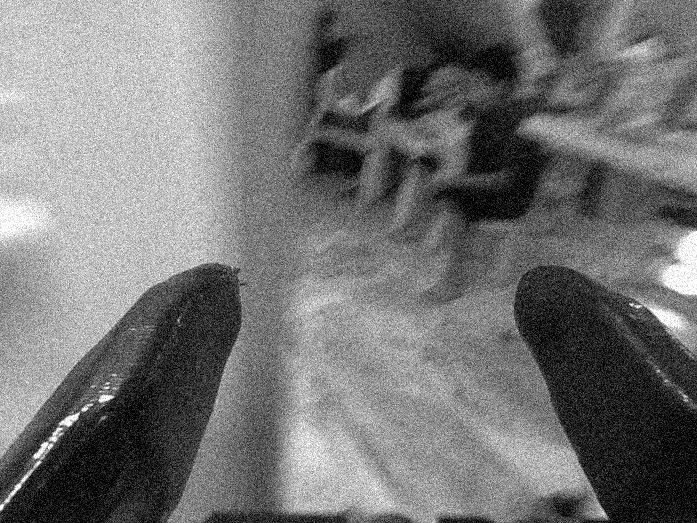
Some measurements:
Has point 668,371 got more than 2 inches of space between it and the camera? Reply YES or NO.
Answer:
YES
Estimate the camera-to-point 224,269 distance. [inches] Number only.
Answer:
3.6
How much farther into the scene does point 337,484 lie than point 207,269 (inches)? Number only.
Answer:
35.8
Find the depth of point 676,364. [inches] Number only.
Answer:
2.5
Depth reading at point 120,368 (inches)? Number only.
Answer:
2.4
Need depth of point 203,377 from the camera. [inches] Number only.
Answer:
3.1
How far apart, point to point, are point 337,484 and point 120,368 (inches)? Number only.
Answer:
41.3
